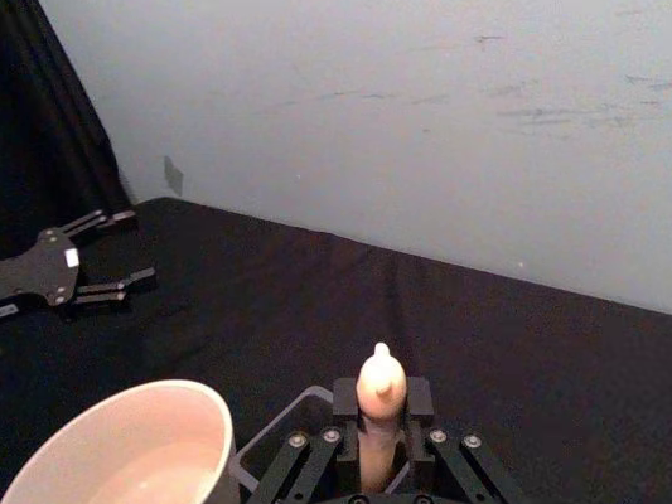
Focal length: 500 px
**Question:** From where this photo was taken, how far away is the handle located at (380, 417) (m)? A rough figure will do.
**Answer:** 0.15m

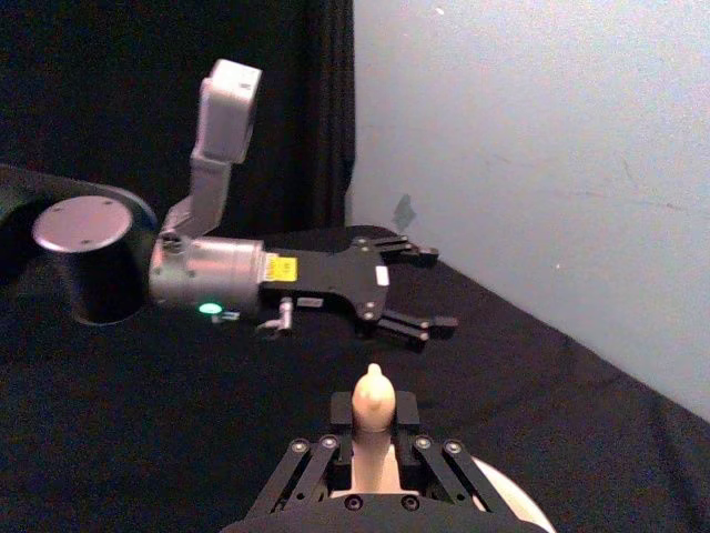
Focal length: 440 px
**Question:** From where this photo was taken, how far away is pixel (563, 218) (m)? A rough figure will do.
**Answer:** 0.51m

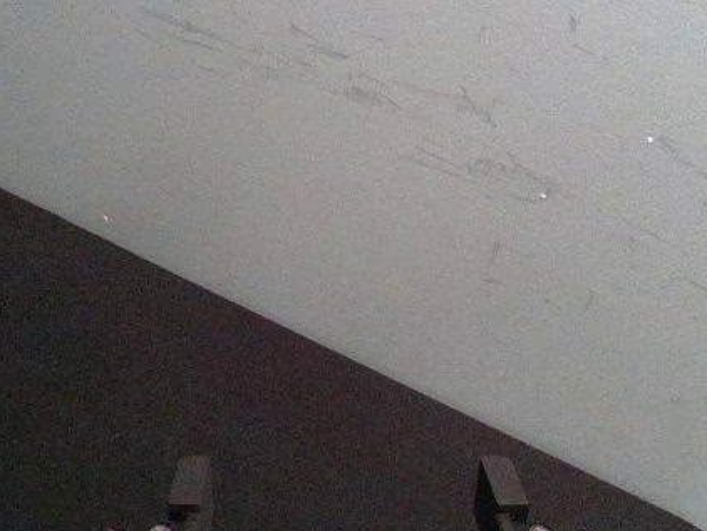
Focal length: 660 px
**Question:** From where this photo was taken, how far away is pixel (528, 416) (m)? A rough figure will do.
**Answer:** 0.44m

